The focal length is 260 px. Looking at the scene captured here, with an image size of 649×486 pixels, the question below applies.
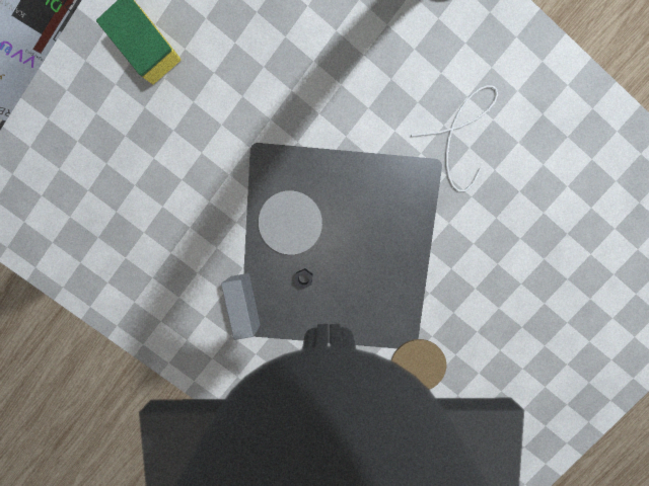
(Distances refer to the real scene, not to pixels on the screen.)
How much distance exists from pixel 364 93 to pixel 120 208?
1.319 feet

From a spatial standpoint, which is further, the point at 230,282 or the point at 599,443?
the point at 599,443

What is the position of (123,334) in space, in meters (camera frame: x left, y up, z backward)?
(0.324, -0.148, -0.416)

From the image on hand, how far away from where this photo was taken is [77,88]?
0.372 metres

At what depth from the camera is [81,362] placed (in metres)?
1.279

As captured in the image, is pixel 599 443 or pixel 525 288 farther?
pixel 599 443

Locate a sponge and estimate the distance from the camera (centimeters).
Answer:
[138, 39], 33.8 centimeters

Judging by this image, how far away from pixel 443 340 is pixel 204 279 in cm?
39.3

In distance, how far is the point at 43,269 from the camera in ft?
1.325

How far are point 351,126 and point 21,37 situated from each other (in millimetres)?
467

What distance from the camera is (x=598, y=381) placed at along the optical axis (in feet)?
1.391

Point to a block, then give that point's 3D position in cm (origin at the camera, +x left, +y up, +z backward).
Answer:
(240,306), at (11.8, -9.0, -36.6)

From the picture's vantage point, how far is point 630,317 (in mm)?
411

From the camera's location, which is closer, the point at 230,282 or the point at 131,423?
the point at 230,282

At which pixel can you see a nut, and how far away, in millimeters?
[303,284], 398 millimeters

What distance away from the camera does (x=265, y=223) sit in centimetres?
39.0

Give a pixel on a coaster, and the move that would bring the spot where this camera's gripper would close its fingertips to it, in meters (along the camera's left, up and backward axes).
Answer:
(290, 222), offset (0.054, 0.083, -0.253)

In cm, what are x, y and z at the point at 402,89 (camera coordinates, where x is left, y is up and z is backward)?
(-11.1, 22.0, -37.1)

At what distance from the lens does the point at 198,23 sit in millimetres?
362

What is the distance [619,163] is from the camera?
0.383 m

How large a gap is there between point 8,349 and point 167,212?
66.20 inches
